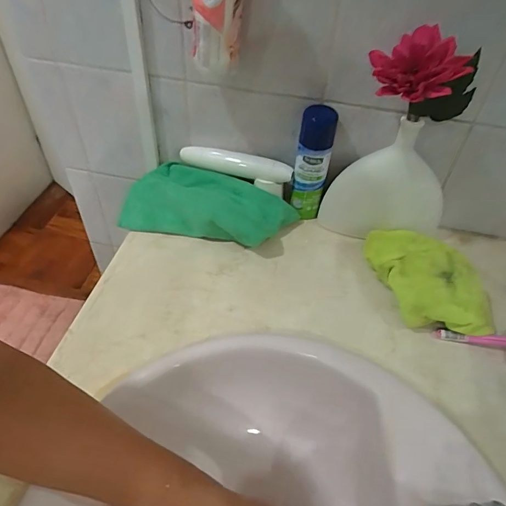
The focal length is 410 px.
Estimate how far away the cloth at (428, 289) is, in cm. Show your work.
Edges: (368, 234), (493, 333)
Physical span ~ 21.6 cm
Span in the image = sqrt((493 - 368)**2 + (333 - 234)**2) = 159 px
Depth = focal length * physical span / span in the image = 410 * 21.6 / 159 = 55.7 cm
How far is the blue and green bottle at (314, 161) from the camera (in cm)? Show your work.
Edges: (322, 104), (302, 219)
Physical span ~ 17.4 cm
Span in the image = sqrt((322 - 302)**2 + (219 - 104)**2) = 117 px
Depth = focal length * physical span / span in the image = 410 * 17.4 / 117 = 61.0 cm
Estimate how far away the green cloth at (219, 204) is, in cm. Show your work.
Edges: (127, 193), (299, 217)
Physical span ~ 26.9 cm
Span in the image = sqrt((299 - 127)**2 + (217 - 193)**2) = 174 px
Depth = focal length * physical span / span in the image = 410 * 26.9 / 174 = 63.4 cm
